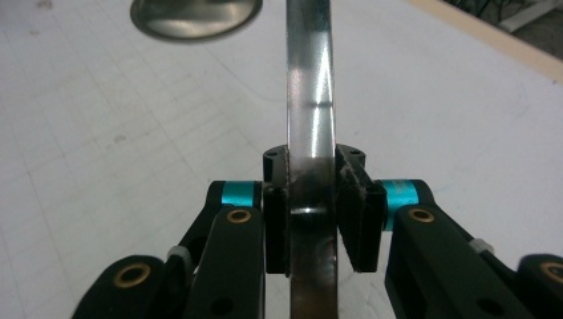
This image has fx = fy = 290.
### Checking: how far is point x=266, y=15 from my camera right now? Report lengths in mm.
~317 mm.

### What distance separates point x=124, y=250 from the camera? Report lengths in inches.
~6.9 in.

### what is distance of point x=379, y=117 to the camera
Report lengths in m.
~0.237 m.

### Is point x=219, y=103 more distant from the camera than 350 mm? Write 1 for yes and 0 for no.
0

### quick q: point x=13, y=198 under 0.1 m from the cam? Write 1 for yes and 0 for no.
0

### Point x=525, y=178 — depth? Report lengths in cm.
~20.5 cm.

